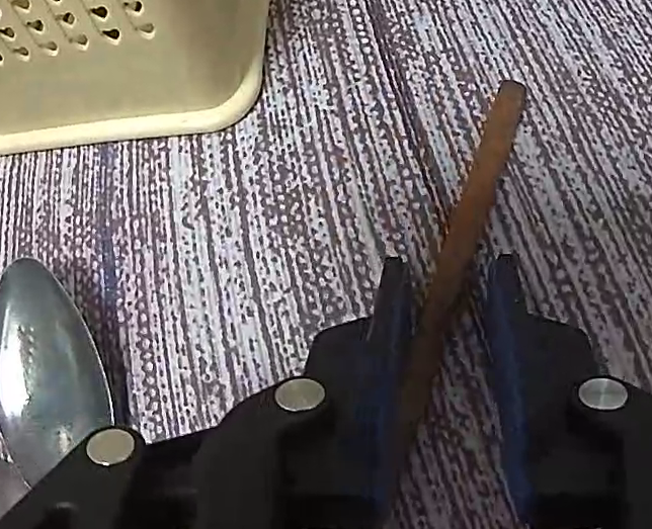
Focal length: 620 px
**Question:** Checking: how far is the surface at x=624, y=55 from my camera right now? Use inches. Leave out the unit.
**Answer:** 5.7

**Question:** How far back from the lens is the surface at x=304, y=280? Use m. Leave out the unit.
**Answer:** 0.140

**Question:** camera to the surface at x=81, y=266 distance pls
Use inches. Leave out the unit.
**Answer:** 6.1

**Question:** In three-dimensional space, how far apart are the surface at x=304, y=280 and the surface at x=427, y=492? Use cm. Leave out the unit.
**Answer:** 5.3

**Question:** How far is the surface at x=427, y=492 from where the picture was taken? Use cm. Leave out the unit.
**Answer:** 11.9

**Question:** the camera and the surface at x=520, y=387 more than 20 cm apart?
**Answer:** Nope.

